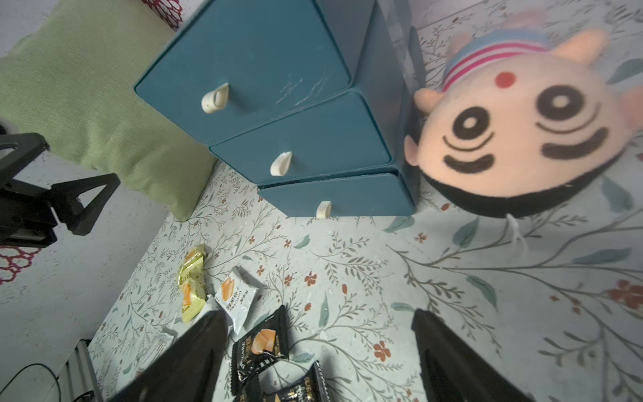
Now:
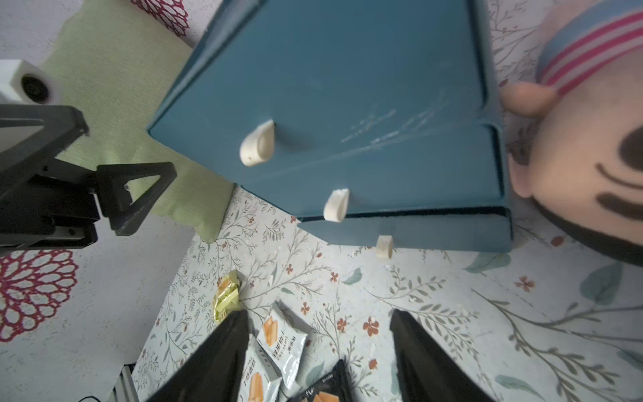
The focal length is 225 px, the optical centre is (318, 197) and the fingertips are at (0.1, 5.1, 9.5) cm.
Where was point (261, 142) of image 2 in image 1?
[217, 95]
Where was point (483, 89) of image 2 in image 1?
[344, 65]
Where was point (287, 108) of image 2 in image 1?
[235, 73]
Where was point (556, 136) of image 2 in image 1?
[429, 121]
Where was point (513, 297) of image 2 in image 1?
[411, 248]
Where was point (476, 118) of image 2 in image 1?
[349, 87]
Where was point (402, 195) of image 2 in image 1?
[328, 157]
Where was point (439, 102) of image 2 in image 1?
[325, 73]
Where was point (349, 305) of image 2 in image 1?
[296, 264]
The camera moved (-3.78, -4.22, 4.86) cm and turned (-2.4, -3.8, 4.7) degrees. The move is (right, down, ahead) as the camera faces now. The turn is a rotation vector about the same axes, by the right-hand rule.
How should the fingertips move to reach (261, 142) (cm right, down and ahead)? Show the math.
Same point in image 1: (217, 95)
Lens distortion: small, but non-square pixels can throw off triangulation
Estimated depth ~ 10.8 cm
Right of the camera = (x - centre x) * depth / focal length = (261 - 318) * 10.8 / 225 = -2.7 cm
Down from the camera = (y - centre y) * depth / focal length = (142 - 197) * 10.8 / 225 = -2.6 cm
Offset = (right, down, depth) - fingertips = (-2.7, -2.6, 10.8) - (0.1, 5.1, 9.5) = (-2.8, -7.7, 1.3) cm
Would the fingertips close on that exact spot? no
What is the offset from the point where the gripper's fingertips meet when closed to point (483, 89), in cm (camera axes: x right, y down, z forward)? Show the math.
Same point in image 1: (344, 65)
Lens distortion: small
Without the rotation = (344, 65) rotated by (2.4, 3.8, -4.7) degrees = (348, 48)
Disparity in x = 348 - 483 = -135 px
Pixels from centre = 348 - 318 = 30 px
Depth = (focal length * move right - pixels from centre * move ahead) / disparity = (225 * (-3.78) - 30 * 4.86) / (-135) = (-850.5 - 145.8) / (-135) = -996.3 / (-135) = 7.4 cm
Right of the camera ~ 5.4 cm
Down from the camera ~ -3.3 cm
Offset = (right, down, depth) - fingertips = (5.4, -3.3, 7.4) - (0.1, 5.1, 9.5) = (5.3, -8.4, -2.1) cm
Would the fingertips close on that exact spot? no
